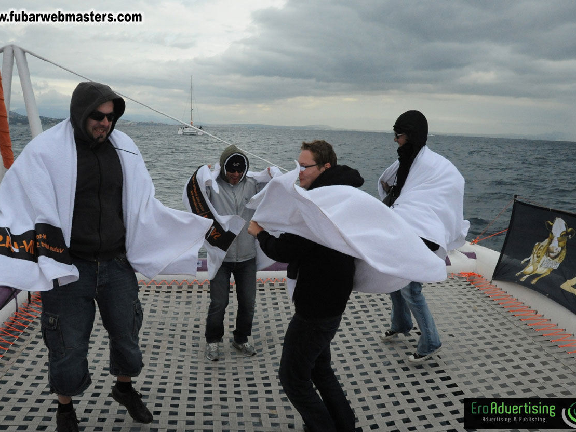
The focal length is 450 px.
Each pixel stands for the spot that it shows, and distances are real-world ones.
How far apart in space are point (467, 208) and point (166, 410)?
20.4 metres

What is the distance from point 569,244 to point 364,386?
7.17 feet

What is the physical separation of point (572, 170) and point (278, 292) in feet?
154

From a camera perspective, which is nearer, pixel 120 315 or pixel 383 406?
pixel 120 315

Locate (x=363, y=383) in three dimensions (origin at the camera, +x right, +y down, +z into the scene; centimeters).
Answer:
(53, 118, 314)

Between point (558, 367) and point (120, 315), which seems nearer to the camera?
point (120, 315)

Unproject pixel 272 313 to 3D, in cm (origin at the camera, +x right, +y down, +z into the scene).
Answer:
(-14, 90, 412)

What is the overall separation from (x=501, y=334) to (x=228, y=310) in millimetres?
2428

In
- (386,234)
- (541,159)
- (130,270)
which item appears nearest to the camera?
(386,234)

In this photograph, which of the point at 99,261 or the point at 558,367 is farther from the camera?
the point at 558,367

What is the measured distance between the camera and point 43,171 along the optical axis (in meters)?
1.94

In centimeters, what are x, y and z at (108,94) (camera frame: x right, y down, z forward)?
(-83, -56, 206)

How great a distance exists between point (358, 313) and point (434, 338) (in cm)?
95

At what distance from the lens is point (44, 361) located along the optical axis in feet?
10.4

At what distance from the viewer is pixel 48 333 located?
82.2 inches

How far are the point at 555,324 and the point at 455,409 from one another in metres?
1.57

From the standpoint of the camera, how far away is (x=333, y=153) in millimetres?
2321

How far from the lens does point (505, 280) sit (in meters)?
4.51

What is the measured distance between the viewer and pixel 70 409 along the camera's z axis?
7.54 ft

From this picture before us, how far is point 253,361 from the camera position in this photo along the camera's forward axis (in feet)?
11.3

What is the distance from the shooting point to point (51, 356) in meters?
2.16

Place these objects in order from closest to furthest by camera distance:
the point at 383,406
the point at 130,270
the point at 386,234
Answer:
the point at 386,234 < the point at 130,270 < the point at 383,406

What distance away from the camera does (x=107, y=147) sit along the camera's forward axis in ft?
7.34
